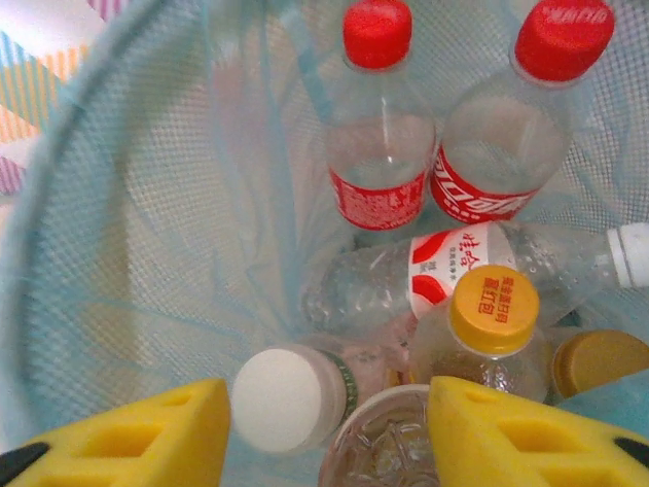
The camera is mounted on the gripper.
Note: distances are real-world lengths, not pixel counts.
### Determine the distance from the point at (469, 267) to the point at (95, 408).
roughly 185 mm

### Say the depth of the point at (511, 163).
roughly 202 mm

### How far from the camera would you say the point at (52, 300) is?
roughly 127 mm

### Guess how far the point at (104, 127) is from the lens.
roughly 149 mm

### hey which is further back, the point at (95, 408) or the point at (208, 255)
the point at (208, 255)

